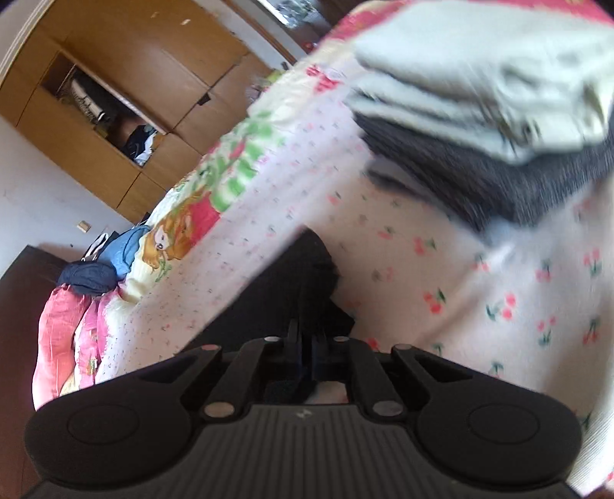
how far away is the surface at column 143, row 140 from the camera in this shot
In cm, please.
201.0cm.

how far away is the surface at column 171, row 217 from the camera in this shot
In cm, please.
67.4cm.

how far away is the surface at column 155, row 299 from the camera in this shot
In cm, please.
45.9cm.

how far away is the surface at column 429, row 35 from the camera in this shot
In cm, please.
14.3cm.

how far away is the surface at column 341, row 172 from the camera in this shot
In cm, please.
28.4cm.

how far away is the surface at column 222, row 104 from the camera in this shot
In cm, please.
185.5cm.

